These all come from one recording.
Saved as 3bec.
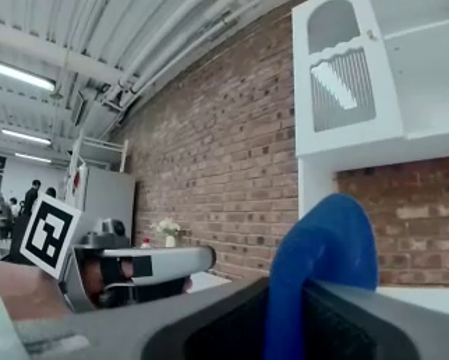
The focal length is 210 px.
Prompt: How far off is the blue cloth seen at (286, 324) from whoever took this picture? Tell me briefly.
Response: I'd estimate 0.09 metres.

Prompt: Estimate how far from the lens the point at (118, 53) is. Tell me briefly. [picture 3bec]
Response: Depth: 2.54 metres.

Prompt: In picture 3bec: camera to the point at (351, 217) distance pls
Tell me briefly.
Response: It's about 0.11 metres away.

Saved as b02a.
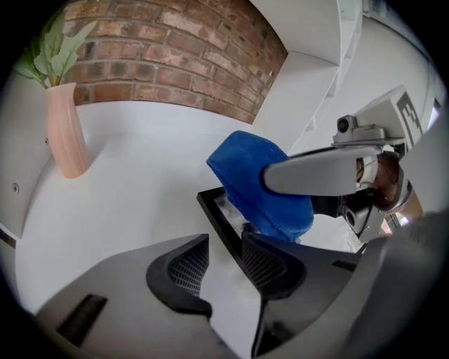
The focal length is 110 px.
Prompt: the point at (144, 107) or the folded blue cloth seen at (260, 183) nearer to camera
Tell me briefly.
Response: The folded blue cloth seen at (260, 183), I think.

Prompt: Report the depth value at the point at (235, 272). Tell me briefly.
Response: That's 0.10 metres.

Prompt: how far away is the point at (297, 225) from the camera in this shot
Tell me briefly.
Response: 0.09 metres from the camera.

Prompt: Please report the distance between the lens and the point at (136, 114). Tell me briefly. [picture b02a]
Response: 0.19 metres from the camera.

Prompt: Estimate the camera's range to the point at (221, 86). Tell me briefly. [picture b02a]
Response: 0.34 metres, roughly.

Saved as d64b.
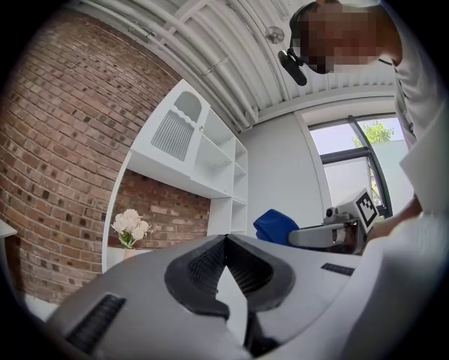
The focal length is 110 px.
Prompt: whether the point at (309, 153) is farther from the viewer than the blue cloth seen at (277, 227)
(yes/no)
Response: Yes.

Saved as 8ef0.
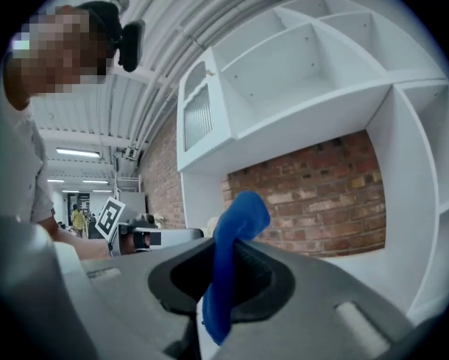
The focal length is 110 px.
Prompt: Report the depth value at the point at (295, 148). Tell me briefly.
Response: 0.37 metres.

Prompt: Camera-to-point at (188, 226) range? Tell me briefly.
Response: Somewhere near 0.42 metres.

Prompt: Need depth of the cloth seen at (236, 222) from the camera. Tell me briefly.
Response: It's 0.10 metres away.

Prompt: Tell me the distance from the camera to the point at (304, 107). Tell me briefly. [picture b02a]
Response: Roughly 0.31 metres from the viewpoint.

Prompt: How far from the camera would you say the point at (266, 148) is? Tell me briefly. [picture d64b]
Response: Roughly 1.52 metres.

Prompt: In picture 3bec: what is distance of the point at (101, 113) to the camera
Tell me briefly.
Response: Depth: 3.41 metres.

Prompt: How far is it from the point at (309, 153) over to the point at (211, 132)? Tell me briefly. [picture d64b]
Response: Best guess: 1.21 metres.

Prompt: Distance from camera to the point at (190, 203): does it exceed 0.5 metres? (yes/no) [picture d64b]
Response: Yes.

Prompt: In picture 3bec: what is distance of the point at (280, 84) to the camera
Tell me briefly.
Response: It's roughly 1.09 metres from the lens.

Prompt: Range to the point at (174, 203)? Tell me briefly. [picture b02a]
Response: I'd estimate 0.13 metres.

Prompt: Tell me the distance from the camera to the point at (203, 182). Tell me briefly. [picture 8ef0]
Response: Around 0.54 metres.

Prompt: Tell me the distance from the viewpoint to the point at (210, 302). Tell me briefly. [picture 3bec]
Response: Roughly 0.08 metres from the viewpoint.

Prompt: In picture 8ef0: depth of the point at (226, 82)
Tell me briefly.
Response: Estimated at 0.35 metres.

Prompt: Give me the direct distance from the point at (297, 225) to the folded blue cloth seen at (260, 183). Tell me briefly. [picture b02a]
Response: 0.06 metres or so.

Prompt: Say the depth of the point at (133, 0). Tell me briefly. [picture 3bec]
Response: Looks like 1.71 metres.

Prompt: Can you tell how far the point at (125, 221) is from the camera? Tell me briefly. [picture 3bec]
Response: The point at (125, 221) sits about 2.25 metres away.

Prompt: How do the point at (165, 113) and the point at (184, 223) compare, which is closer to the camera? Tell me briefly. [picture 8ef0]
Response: The closer one is the point at (184, 223).

